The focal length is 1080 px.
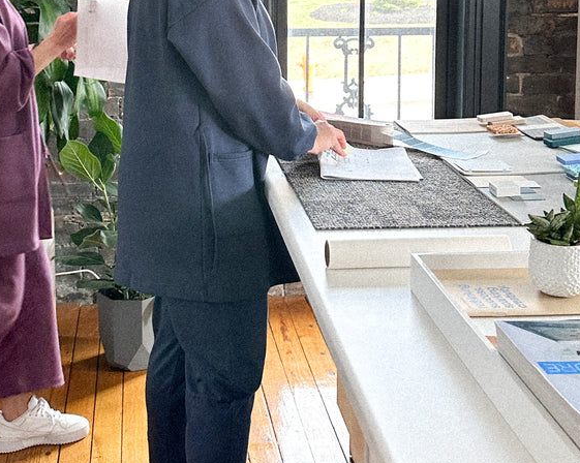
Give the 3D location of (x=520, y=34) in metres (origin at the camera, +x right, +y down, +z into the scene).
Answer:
(0.93, -0.79, 4.35)

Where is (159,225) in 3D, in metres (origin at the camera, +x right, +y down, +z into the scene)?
(-0.24, -0.01, 2.02)

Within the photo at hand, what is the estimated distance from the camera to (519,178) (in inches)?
88.8

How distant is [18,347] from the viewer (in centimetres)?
307

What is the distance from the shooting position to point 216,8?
190 centimetres

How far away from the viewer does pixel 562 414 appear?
101cm

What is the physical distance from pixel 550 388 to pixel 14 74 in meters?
2.00

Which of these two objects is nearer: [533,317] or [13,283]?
[533,317]

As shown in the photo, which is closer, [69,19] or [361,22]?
[69,19]

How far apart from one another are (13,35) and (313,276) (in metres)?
1.56

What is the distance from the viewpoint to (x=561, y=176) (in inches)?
90.4

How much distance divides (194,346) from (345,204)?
39 cm

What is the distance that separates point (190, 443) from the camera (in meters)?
2.14

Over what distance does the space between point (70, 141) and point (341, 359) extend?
2.42 metres

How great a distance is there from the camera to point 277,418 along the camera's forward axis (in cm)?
327

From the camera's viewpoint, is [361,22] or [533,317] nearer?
[533,317]

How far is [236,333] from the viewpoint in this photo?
2051 mm

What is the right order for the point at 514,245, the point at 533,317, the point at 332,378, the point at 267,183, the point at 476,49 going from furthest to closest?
1. the point at 476,49
2. the point at 332,378
3. the point at 267,183
4. the point at 514,245
5. the point at 533,317

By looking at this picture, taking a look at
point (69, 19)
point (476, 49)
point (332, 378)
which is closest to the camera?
point (69, 19)

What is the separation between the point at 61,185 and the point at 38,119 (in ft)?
3.30

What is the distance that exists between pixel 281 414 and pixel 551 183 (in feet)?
4.50

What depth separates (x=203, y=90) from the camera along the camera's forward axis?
6.46ft

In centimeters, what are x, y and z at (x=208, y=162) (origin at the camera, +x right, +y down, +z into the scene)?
(-15, -13, 198)
